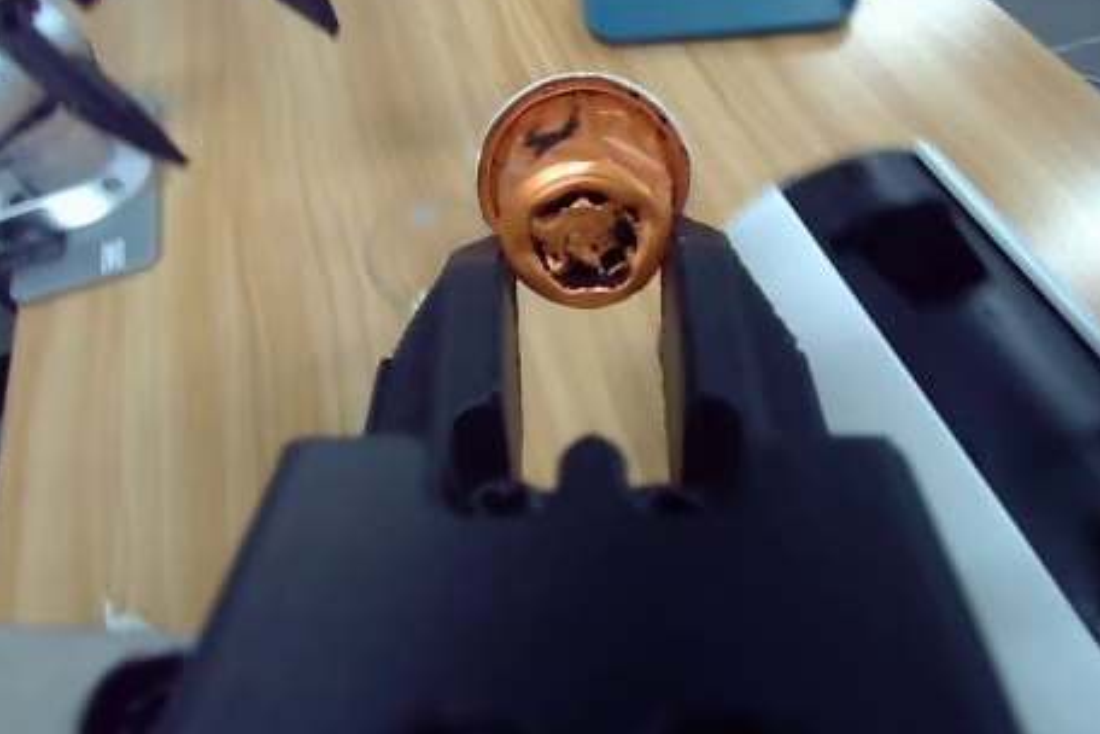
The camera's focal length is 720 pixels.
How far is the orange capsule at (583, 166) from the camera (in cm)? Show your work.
True size ≈ 3.6 cm
Edges: (583, 76), (583, 307)
Size in pixels = 307 - 76 = 231 px
Distance = focal length × true size / size in pixels = 720 × 3.6 / 231 = 11.2 cm
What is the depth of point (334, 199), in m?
0.546
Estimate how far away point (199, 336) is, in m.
0.480
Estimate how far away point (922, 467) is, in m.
0.184
